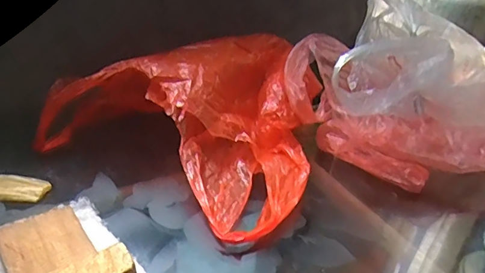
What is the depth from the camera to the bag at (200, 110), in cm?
50.3
